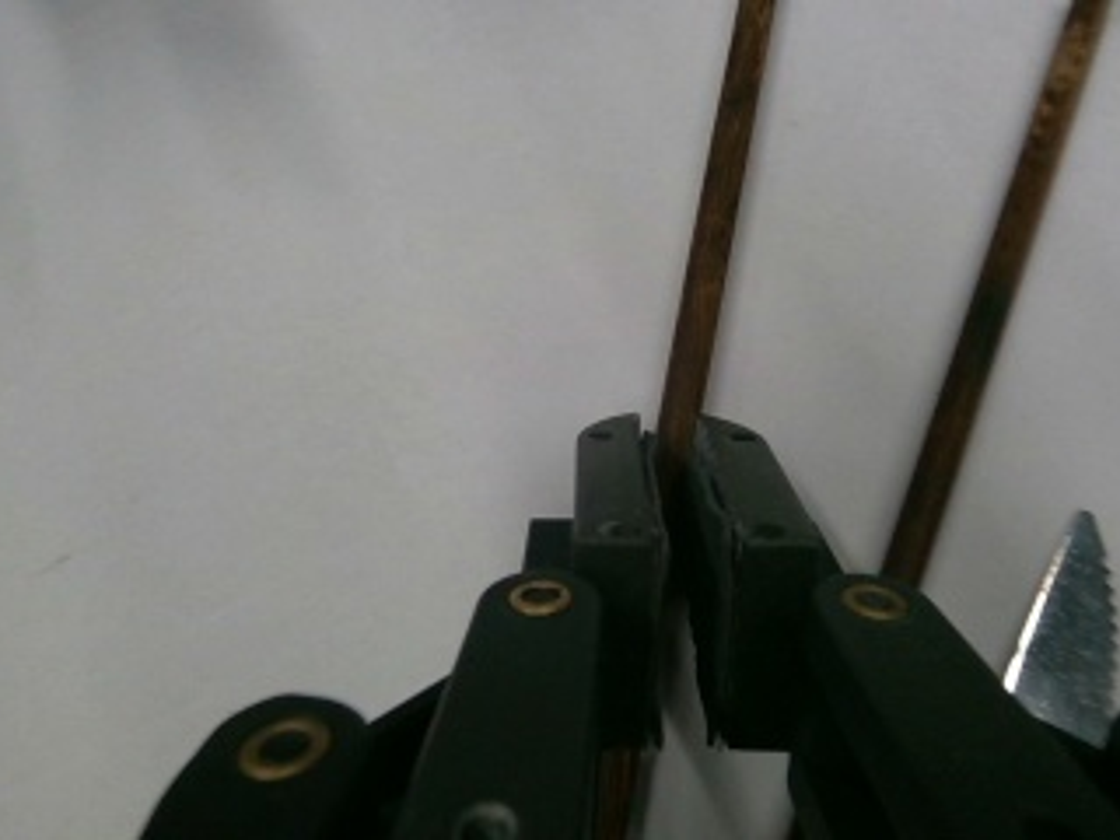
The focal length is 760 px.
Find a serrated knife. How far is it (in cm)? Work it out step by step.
Pixel: (1065, 614)
Edge pixels: (1023, 628), (1114, 628)
Apparent span = 1114 - 1023 = 91 px
Actual span ≈ 1.2 cm
Distance from the camera = focal length · actual span / apparent span = 760 · 1.2 / 91 = 10.0 cm
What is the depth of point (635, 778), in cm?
9.7
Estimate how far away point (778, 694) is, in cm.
7.1
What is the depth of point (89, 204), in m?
0.141
